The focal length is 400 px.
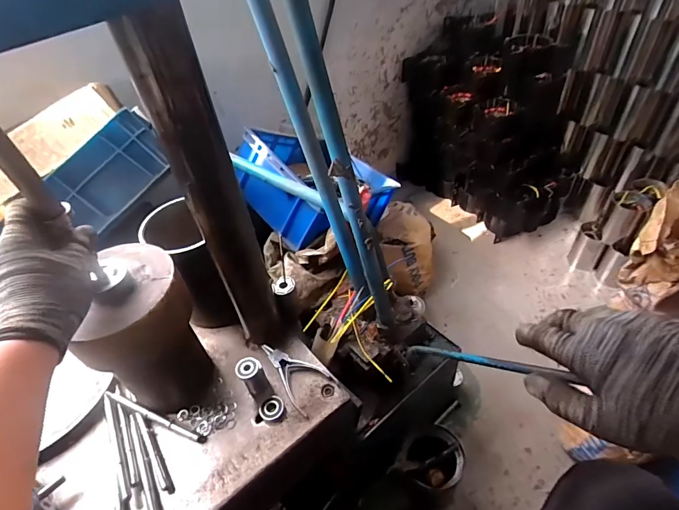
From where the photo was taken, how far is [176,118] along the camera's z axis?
387 mm

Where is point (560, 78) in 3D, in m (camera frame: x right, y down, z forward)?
(0.723, -0.575, 1.308)

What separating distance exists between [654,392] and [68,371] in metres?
0.710

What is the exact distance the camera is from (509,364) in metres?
0.466

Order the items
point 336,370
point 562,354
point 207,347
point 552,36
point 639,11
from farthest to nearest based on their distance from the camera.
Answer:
point 552,36 > point 639,11 > point 336,370 > point 207,347 > point 562,354

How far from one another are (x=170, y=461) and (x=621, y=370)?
536 millimetres

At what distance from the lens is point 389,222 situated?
1.158 metres

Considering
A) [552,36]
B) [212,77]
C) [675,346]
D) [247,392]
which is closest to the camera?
[675,346]

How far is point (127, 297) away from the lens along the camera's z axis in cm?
46.4

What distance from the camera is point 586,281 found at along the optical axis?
1.215 metres

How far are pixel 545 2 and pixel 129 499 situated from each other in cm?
159.7

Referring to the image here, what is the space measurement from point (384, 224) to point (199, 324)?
25.18 inches

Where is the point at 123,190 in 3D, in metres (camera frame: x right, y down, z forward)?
(-0.376, -0.111, 0.698)

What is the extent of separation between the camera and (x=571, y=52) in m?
1.254

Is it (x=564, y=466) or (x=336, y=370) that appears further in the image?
(x=564, y=466)

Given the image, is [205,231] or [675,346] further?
[205,231]

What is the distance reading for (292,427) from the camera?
55.7 cm

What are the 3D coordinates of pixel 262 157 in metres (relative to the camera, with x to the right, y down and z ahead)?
(-0.173, -0.218, 0.900)

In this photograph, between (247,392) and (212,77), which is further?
(212,77)

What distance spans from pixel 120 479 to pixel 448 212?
1.313m

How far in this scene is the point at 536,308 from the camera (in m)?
1.190

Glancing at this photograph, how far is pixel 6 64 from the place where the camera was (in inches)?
29.46

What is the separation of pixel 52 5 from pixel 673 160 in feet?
4.857
